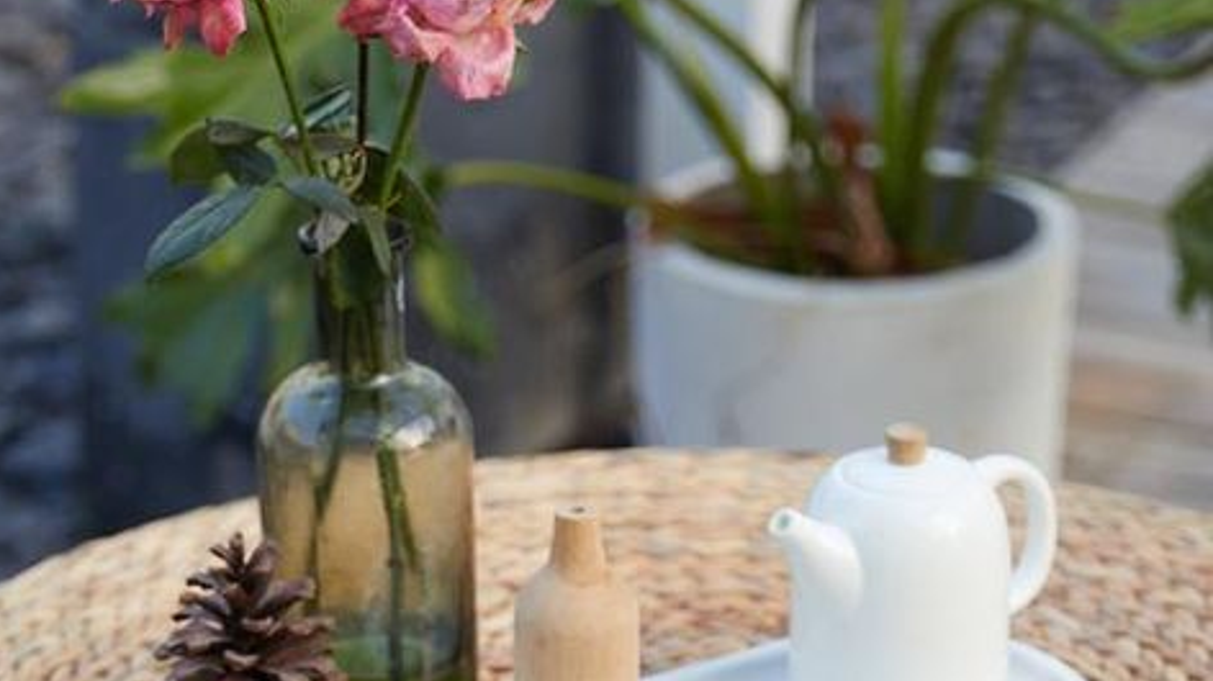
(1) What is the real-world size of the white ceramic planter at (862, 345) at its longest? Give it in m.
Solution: 0.26
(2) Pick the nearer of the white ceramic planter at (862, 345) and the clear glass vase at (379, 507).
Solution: clear glass vase
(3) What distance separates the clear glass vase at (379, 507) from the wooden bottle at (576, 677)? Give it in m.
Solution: 0.12
